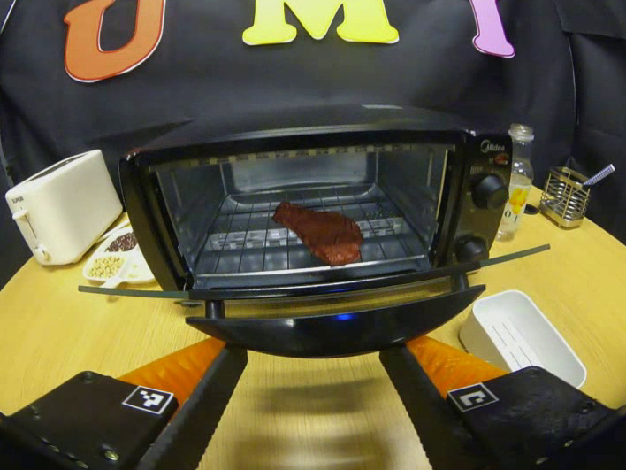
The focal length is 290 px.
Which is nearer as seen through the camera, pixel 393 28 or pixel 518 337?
pixel 518 337

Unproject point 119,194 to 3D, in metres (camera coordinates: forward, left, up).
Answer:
(0.497, 0.415, 0.089)

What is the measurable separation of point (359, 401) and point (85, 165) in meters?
0.537

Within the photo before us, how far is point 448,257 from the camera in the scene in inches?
9.94

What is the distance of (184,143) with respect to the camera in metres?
0.174

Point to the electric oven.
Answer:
(318,207)

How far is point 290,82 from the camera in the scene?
1.530 ft

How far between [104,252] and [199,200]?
21.2 centimetres

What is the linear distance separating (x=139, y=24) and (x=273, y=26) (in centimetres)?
29.8

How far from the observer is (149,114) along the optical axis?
446 millimetres

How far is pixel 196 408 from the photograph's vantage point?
7.4 cm

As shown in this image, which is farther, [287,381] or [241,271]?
[241,271]

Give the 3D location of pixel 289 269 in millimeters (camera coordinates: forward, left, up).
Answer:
(270, 23, -38)

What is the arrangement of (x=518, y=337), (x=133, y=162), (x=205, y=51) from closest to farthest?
(x=133, y=162) < (x=518, y=337) < (x=205, y=51)

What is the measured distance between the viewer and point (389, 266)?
27.0 cm

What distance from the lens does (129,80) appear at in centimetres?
39.7

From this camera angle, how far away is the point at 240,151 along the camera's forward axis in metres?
0.180

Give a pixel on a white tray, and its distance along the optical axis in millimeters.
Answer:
[522, 336], 203 millimeters
